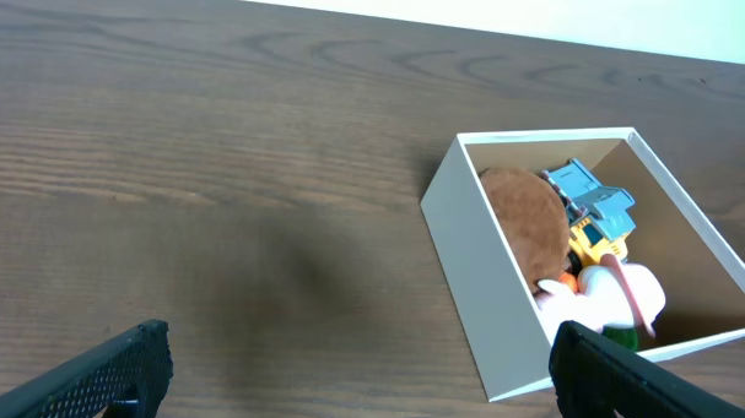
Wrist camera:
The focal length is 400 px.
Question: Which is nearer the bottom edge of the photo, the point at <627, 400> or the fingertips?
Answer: the point at <627, 400>

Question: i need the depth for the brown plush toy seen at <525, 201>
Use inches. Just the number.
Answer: 12.6

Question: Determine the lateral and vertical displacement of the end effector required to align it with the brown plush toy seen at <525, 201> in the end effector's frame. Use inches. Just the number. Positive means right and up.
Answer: +5.4, -2.7

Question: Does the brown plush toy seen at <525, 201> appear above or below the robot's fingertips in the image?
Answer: above

